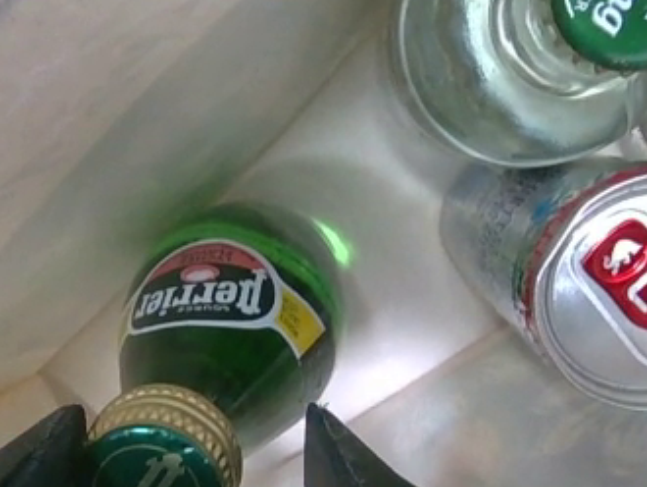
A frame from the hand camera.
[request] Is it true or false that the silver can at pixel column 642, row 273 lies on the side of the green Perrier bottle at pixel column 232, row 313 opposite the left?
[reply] true
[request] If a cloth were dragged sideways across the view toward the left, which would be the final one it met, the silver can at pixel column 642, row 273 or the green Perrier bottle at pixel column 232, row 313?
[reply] the green Perrier bottle
